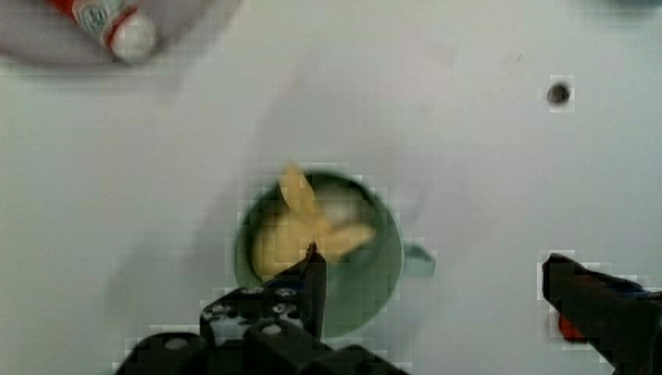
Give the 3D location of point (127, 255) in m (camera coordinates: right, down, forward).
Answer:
(-0.178, 0.062, 0.407)

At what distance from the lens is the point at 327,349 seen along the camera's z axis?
0.094 meters

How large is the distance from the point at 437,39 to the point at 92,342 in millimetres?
386

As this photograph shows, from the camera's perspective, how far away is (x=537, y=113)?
389 millimetres

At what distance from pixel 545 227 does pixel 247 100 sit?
26.3 cm

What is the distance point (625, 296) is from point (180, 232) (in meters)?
0.347

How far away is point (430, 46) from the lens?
0.400m

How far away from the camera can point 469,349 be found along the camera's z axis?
0.381 metres

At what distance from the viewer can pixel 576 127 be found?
0.385m

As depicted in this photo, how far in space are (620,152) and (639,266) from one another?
89 millimetres

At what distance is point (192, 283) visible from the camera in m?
0.404

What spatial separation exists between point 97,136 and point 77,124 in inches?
0.75

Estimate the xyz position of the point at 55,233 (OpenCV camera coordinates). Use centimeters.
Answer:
(-23.9, 4.3, 40.8)

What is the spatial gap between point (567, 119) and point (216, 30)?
0.298 meters

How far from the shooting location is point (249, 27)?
1.342ft

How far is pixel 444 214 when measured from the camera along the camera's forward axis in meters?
0.389

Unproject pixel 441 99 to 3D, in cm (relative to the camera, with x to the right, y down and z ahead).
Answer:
(8.4, -6.8, 39.7)

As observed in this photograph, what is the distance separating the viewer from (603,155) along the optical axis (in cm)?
38.1
